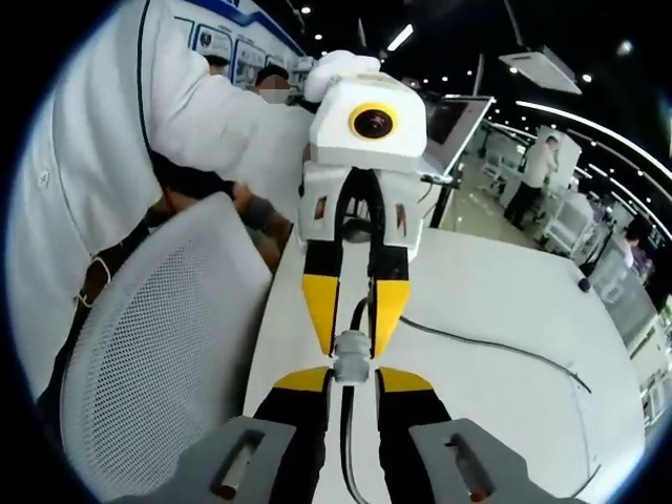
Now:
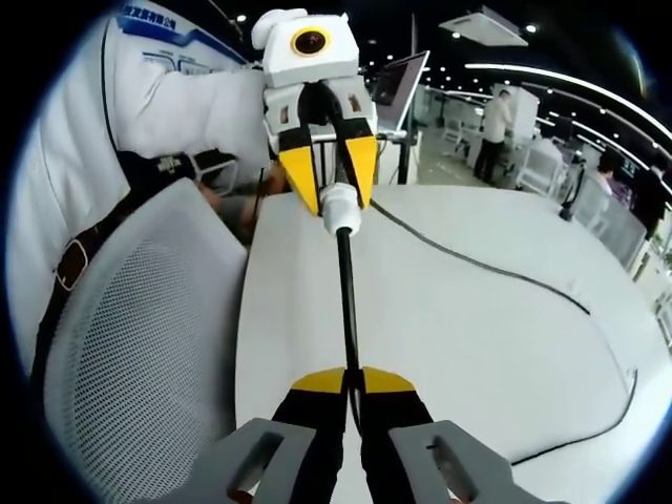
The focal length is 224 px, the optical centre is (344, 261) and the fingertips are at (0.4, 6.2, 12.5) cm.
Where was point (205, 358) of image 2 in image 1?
[220, 375]
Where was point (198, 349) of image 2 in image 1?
[214, 368]
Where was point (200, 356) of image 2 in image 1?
[215, 372]
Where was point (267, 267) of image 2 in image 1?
[290, 298]
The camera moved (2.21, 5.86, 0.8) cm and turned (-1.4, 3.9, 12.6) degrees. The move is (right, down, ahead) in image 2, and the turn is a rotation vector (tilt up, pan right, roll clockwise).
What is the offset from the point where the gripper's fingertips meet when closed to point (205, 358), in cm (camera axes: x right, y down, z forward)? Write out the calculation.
Match in image 1: (220, 375)
Lens distortion: too large to triangulate
Depth ≈ 19.9 cm
Right of the camera ≈ -15.7 cm
Down from the camera ≈ 10.9 cm
Offset = (right, down, depth) - fingertips = (-15.7, 10.9, 19.9) - (0.4, 6.2, 12.5) = (-16.1, 4.7, 7.4) cm
Is that point where the fingertips would close? no
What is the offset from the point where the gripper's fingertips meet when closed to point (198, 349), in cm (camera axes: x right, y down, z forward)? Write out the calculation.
Match in image 1: (214, 368)
Lens distortion: too large to triangulate
Depth ≈ 19.9 cm
Right of the camera ≈ -16.4 cm
Down from the camera ≈ 9.9 cm
Offset = (right, down, depth) - fingertips = (-16.4, 9.9, 19.9) - (0.4, 6.2, 12.5) = (-16.8, 3.7, 7.4) cm
Is that point where the fingertips would close? no
